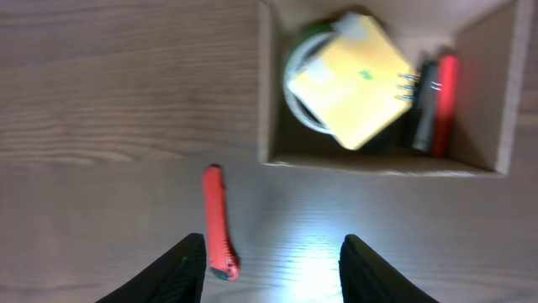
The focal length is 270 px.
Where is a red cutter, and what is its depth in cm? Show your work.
Pixel: (223, 257)
Endpoints: (206, 168), (226, 279)
Apparent size = √((226 − 206)² + (279 − 168)²) = 113 px
Real size ≈ 14.7 cm
Distance = focal length × real size / apparent size = 270 × 14.7 / 113 = 35.1 cm
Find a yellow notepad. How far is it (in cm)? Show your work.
Pixel: (346, 84)
Endpoints: (318, 117), (394, 47)
Apparent size = √((394 − 318)² + (117 − 47)²) = 103 px
Real size ≈ 7.7 cm
Distance = focal length × real size / apparent size = 270 × 7.7 / 103 = 20.2 cm
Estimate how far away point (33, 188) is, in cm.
40.7
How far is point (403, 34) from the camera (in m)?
0.292
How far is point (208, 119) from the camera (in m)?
0.347
